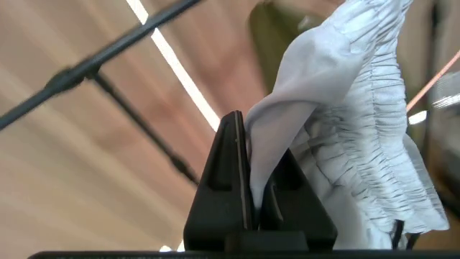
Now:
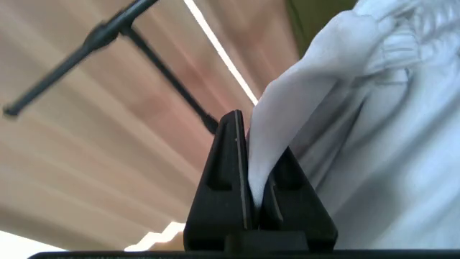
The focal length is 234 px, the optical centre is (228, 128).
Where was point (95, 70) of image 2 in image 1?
[60, 103]
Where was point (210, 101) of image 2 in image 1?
[180, 135]
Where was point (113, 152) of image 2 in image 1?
[75, 185]
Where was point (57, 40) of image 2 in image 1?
[19, 73]
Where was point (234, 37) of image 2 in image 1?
[205, 76]
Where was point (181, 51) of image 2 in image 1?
[152, 87]
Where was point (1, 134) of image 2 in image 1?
out of view
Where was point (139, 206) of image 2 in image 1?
[103, 241]
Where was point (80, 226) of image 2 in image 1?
out of view
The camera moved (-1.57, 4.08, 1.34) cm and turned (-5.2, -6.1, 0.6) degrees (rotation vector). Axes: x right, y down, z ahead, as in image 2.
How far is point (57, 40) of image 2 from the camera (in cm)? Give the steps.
Match in image 1: (19, 73)
Lens distortion: small
Corrected for the turn = (19, 73) rotated by (5.2, 6.1, -0.6) degrees = (55, 58)
Disparity in y = 58 - 40 = 18 px
Pixels from centre = 58 - 128 = -70 px
Depth = (focal length * move down - pixels from centre * move ahead) / disparity = (234 * 4.08 - (-70) * 1.34) / 18 = (954.72 - (-93.8)) / 18 = 1048.52 / 18 = 58.3 cm
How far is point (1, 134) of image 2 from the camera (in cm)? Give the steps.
Match in image 1: out of view, so can't triangulate
Depth: about 74.1 cm
